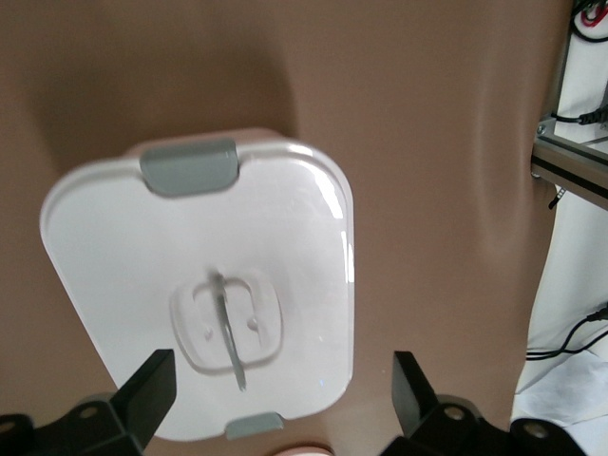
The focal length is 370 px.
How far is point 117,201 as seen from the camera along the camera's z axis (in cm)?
25.6

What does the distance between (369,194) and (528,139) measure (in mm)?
217

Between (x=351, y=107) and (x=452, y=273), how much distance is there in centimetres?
31.3

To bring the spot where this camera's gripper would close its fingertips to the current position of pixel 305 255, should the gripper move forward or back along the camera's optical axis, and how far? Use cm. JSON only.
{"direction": "forward", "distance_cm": 14.8}

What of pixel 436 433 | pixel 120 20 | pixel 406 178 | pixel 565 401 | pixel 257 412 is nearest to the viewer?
pixel 436 433

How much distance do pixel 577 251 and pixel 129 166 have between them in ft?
2.214

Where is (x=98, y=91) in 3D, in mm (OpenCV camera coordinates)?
(-203, -137, 355)

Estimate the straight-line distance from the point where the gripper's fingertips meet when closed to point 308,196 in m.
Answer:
0.149

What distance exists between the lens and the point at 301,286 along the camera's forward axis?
33.1 cm

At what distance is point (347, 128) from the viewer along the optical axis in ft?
1.389

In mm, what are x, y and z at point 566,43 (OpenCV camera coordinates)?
(302, -220, 425)

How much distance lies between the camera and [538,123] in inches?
18.29

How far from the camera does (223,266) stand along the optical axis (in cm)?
30.3

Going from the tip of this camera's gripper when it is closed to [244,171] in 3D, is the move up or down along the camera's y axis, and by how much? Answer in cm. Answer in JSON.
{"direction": "up", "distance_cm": 10.5}

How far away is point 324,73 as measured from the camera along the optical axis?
1.274 feet

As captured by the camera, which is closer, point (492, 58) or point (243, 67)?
point (243, 67)

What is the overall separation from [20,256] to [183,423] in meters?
0.269

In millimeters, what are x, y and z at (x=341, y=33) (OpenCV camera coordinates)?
(35, -202, 372)

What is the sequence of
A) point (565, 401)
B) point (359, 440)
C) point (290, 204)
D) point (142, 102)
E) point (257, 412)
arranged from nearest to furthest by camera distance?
point (290, 204) → point (142, 102) → point (257, 412) → point (359, 440) → point (565, 401)

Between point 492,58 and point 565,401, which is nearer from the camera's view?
point 492,58

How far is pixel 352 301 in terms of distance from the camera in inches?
14.15

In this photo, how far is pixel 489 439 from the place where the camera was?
3.96 inches

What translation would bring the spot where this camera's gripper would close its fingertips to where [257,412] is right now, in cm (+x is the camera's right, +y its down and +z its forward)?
(-4.4, 13.9, 24.3)

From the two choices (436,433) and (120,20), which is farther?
(120,20)

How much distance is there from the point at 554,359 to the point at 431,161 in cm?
58.9

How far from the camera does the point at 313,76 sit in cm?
38.8

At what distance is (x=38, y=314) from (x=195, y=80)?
36.0 cm
